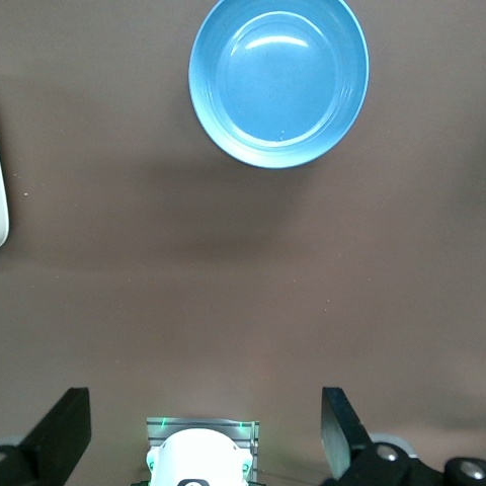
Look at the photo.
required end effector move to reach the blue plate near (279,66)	6.4 centimeters right, 24.3 centimeters up, 30.3 centimeters forward
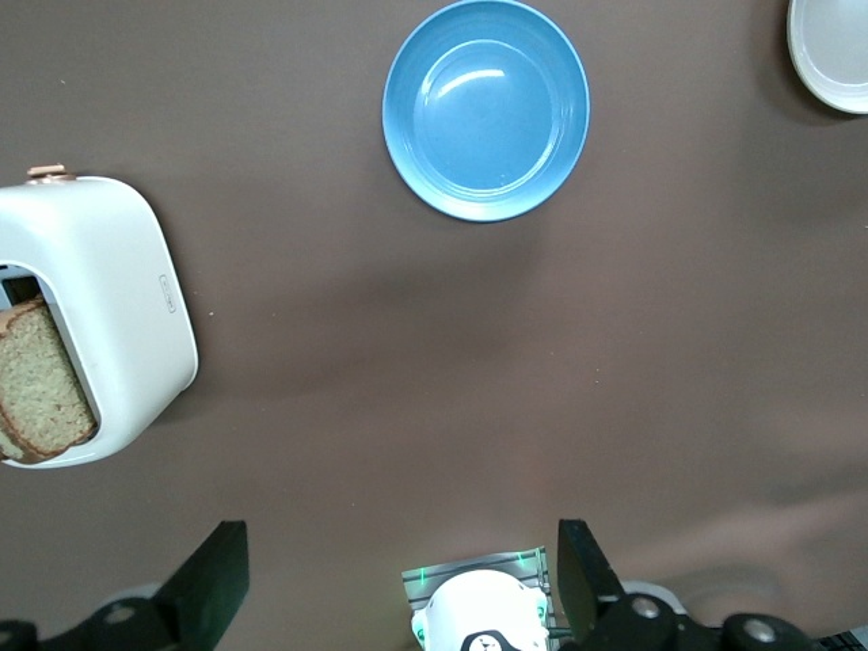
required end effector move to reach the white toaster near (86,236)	26.2 centimeters left, 11.4 centimeters up, 24.7 centimeters forward
